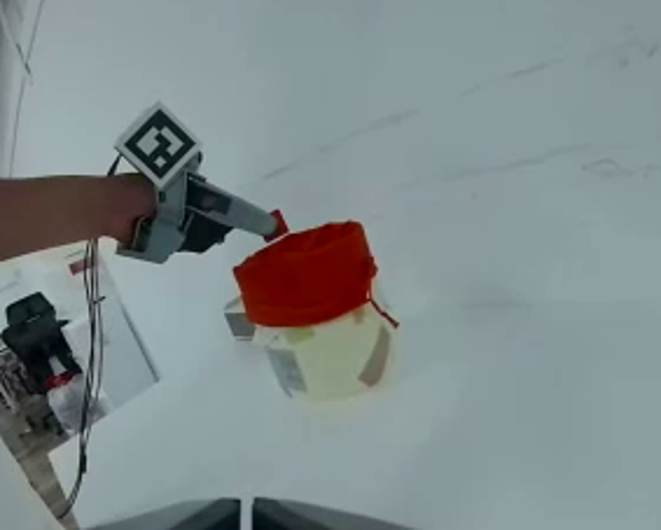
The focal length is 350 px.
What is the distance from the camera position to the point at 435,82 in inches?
19.58

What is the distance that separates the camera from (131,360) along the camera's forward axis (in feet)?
5.008

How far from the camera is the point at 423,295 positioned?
0.626m

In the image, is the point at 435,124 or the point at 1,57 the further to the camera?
the point at 1,57

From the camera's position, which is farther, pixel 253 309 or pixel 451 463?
pixel 253 309

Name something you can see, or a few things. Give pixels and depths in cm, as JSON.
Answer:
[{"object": "container", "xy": [309, 279], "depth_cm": 39.7}]

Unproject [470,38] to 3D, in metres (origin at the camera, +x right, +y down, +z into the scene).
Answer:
(0.195, -0.301, 0.449)

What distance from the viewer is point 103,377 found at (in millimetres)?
1406

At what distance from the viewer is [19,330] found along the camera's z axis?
180.0 cm

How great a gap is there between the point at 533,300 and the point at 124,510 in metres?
0.627

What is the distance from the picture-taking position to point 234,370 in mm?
601

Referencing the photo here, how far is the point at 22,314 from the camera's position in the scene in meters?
1.838

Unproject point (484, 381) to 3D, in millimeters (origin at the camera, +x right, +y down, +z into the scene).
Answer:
(178, 124, 383)

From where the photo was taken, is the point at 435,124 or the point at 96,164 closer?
the point at 435,124

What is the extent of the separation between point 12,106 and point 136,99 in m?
1.586

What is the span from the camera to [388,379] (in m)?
0.444

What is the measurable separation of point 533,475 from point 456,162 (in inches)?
16.32

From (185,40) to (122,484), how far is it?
87.6cm
